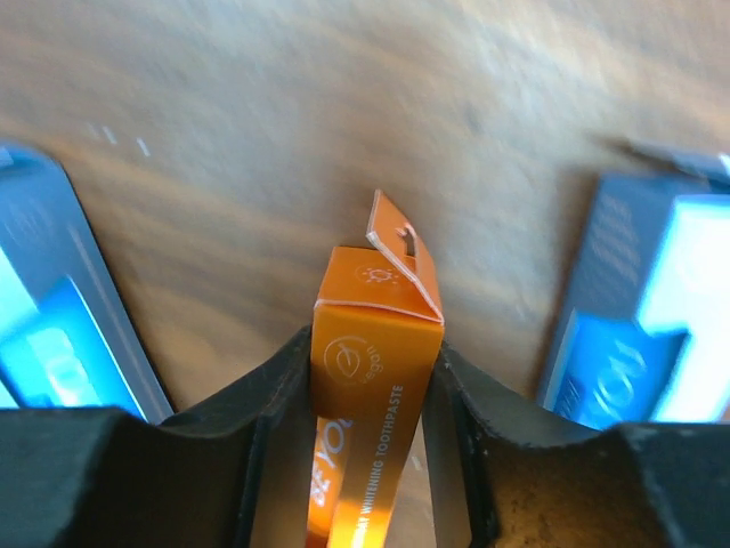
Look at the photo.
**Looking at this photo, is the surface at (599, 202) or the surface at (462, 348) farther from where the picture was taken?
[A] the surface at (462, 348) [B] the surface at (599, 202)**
A

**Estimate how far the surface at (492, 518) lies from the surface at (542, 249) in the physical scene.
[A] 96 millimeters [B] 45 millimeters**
A

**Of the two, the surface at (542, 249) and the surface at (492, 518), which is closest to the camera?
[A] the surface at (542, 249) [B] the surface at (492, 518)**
B

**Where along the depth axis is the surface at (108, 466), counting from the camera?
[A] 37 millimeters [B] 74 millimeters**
A

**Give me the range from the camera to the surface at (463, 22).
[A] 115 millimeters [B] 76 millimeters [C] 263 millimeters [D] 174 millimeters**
A

